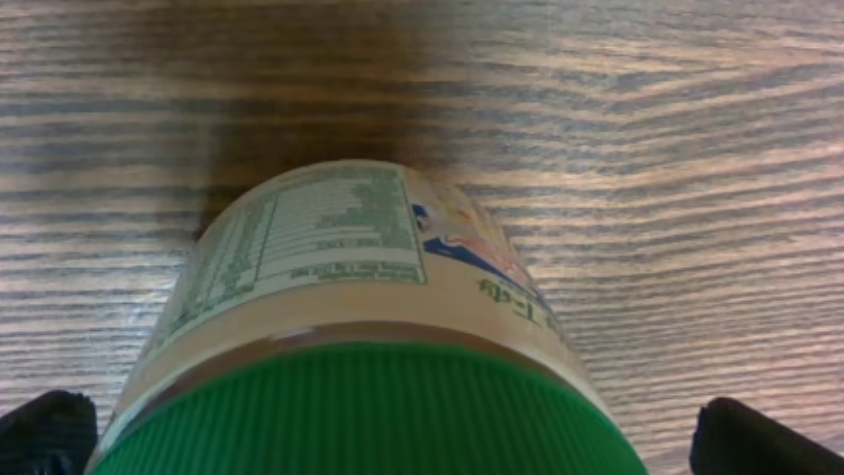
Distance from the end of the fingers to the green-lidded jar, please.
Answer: 0.043 m
